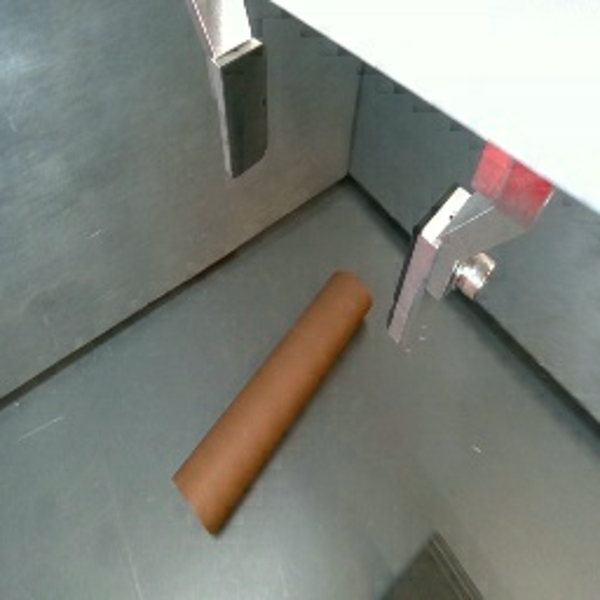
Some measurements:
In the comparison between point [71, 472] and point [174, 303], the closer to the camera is point [71, 472].
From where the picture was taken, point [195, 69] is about 278mm away.
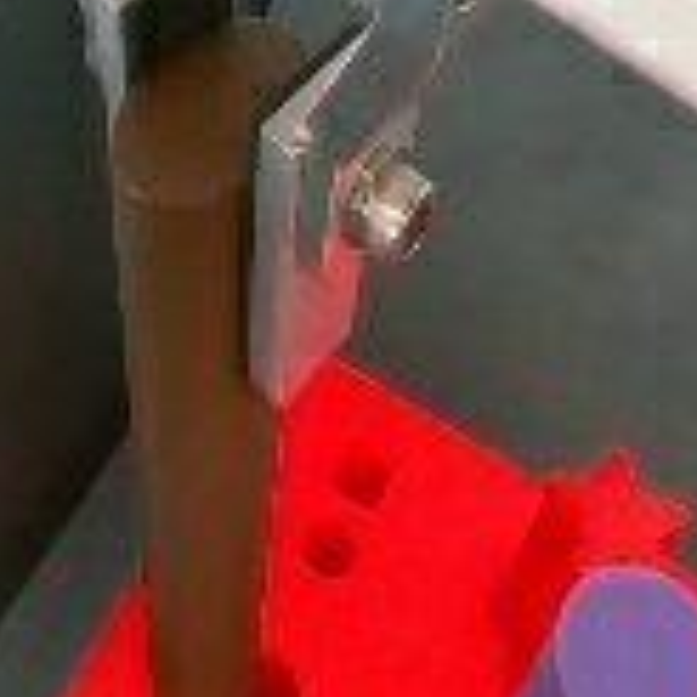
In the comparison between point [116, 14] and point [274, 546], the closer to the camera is point [116, 14].
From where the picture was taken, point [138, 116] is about 129mm away.
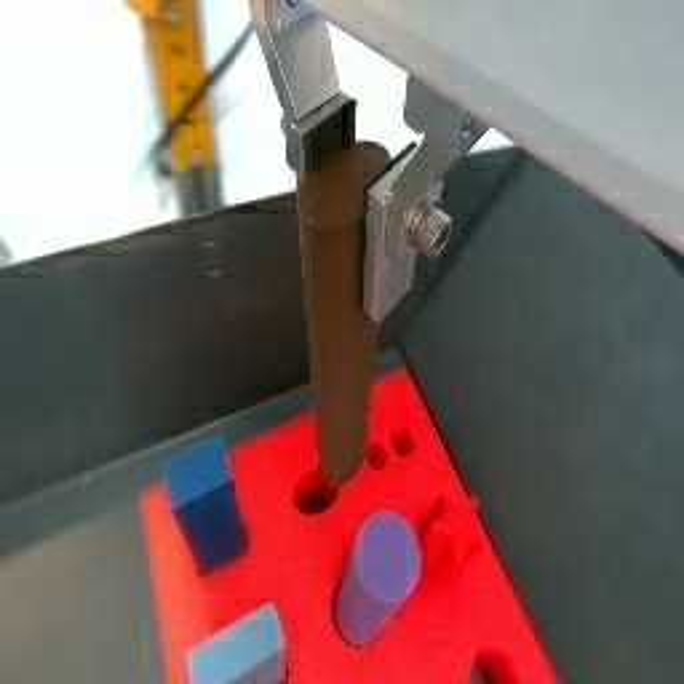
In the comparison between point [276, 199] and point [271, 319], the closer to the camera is point [276, 199].
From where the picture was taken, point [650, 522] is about 291mm away.
